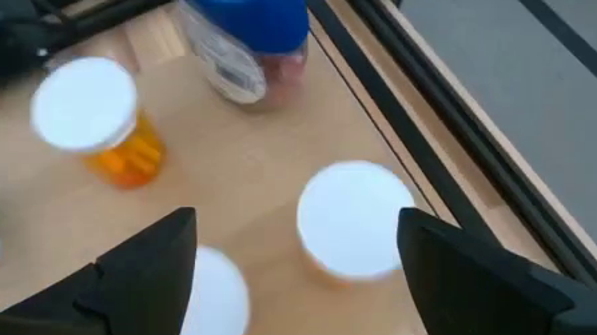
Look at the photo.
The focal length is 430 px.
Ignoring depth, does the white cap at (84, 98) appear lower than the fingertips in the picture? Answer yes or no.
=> No.
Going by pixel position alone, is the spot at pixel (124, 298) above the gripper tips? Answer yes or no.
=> No.
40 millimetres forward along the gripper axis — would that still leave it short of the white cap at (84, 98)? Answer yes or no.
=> yes
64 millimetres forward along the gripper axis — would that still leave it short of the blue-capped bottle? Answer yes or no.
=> yes
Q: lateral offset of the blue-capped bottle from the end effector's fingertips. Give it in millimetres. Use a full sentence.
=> The TCP must translate sideways to align with the blue-capped bottle, by 18 millimetres to the left.
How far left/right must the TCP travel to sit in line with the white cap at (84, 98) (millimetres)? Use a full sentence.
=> The side-to-side move that centers the gripper on the white cap at (84, 98) is 88 millimetres to the left.
